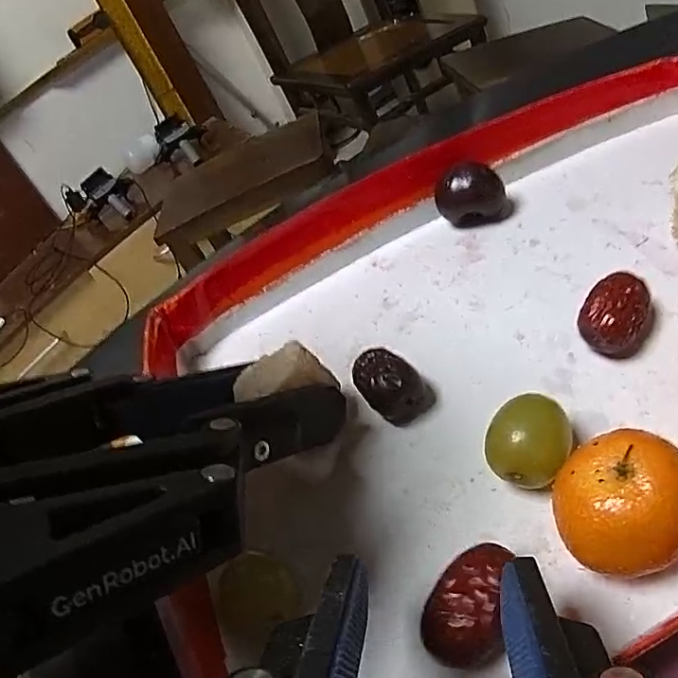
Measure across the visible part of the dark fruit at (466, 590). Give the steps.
Actual size ~ 3.0 cm
Edges: (458, 667), (471, 547)
Apparent size = sqrt((471 - 458)**2 + (667 - 547)**2) = 121 px
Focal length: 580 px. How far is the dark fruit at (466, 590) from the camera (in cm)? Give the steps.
Depth = focal length * actual size / apparent size = 580 * 3.0 / 121 = 14.4 cm
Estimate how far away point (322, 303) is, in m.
0.239
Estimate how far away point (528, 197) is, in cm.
24.3
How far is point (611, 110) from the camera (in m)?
0.247
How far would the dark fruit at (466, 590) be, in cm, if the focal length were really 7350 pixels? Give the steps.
Depth = focal length * actual size / apparent size = 7350 * 3.0 / 121 = 182.2 cm
